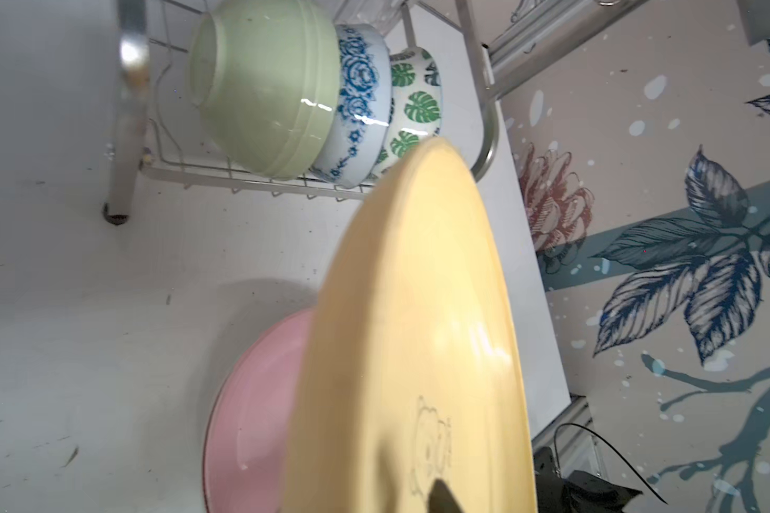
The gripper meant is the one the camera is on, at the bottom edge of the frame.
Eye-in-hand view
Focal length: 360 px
The approach depth from the fingertips to the leaf-print bowl at pixel 416,111 is about 250 millimetres.
The gripper-frame move from the fingertips to the pale green bowl at pixel 263,83 is 57 millimetres left, 97 millimetres up and 177 millimetres forward.
Before approaching the blue-white bowl at pixel 360,104, the arm must first move 1 millimetre left and 86 millimetres up.
The photo places the blue-white bowl at pixel 360,104 at a depth of 246 millimetres.
For the fingers to line up with the leaf-print bowl at pixel 416,111, the hand should shift 44 millimetres right.
